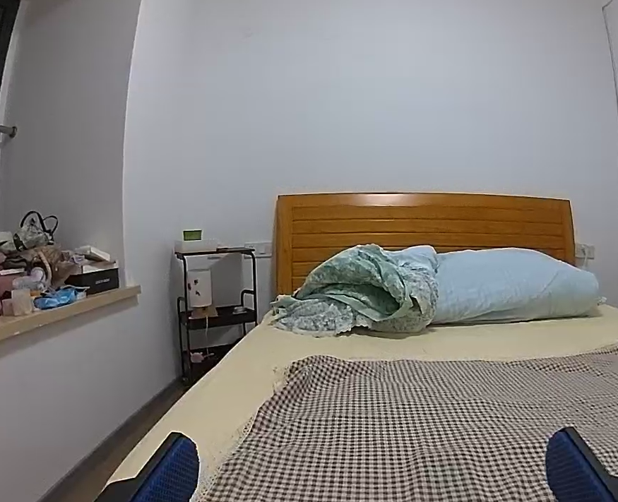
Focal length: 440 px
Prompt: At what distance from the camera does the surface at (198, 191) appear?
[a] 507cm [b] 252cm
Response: [b]

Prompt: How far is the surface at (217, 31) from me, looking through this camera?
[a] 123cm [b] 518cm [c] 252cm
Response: [c]

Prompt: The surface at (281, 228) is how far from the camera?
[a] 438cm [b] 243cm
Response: [b]

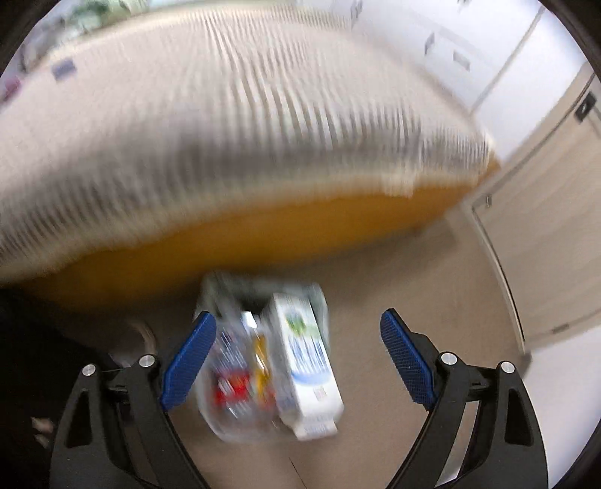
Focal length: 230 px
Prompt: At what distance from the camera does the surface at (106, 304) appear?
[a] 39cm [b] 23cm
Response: [a]

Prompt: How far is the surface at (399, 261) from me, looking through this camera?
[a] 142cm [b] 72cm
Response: [b]

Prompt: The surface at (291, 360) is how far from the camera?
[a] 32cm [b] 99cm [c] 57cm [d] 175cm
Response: [a]

